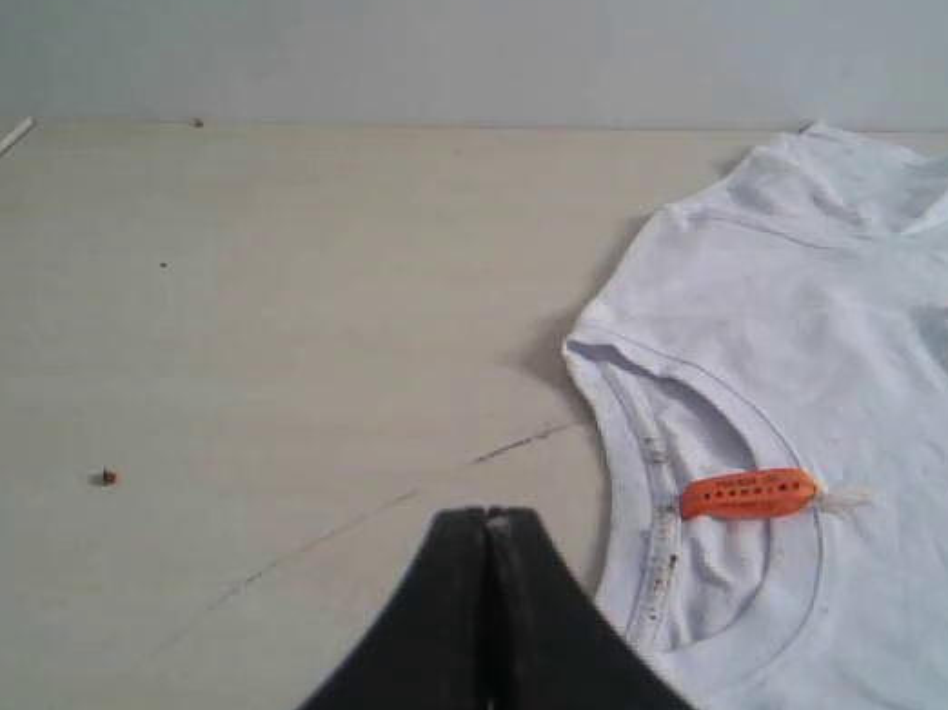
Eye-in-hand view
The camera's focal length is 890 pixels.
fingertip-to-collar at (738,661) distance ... 213 millimeters
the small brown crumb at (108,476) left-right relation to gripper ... left
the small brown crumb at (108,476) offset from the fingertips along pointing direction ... 226 millimeters
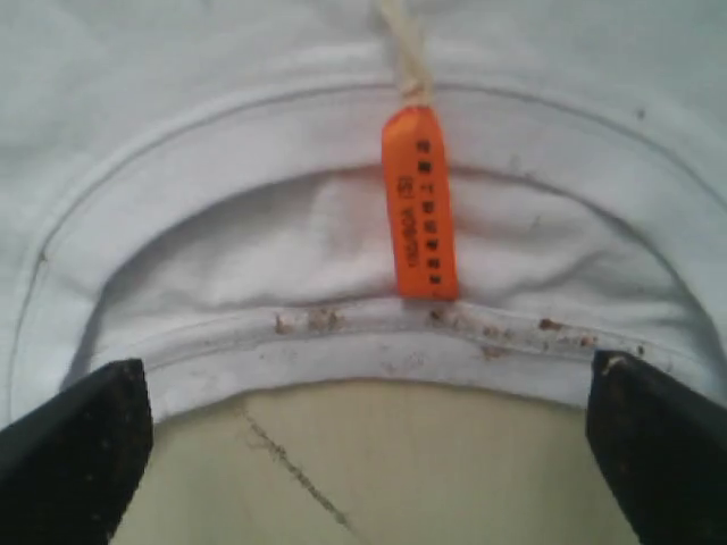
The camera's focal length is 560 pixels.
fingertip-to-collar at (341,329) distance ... 26 millimeters
